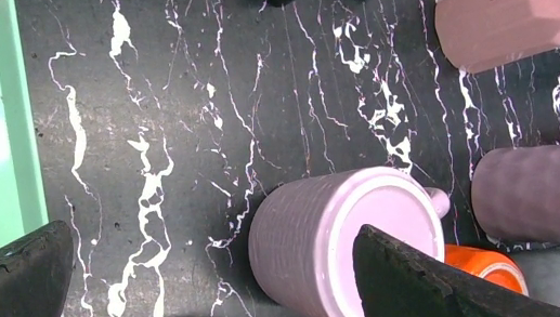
the point at (x=537, y=239) camera distance (inches) = 17
the point at (x=413, y=109) vs the point at (x=318, y=162) nearer = point at (x=318, y=162)
the point at (x=388, y=189) vs the point at (x=404, y=302) nearer camera = point at (x=404, y=302)
camera depth of the point at (x=68, y=29) (inches) = 10
the point at (x=217, y=89) camera range (inches) = 12
